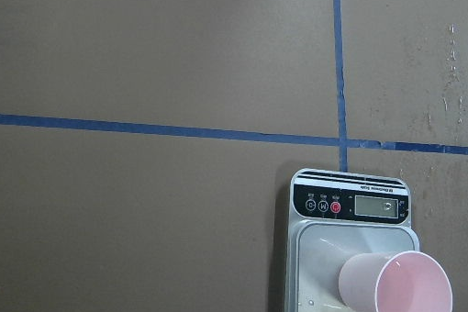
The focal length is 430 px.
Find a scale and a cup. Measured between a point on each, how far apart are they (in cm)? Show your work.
Scale: pixel (344, 216), depth ≈ 46.7 cm
Cup: pixel (399, 290), depth ≈ 41.8 cm
Offset in the image plane ≈ 7.4 cm
Depth offset = 46.7 − 41.8 = 4.9 cm
Distance = √(offset in the image plane² + depth offset²) = √(7.4² + 4.9²) = 8.9 cm
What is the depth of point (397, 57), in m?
0.550
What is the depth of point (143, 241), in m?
0.423
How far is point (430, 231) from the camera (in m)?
0.513
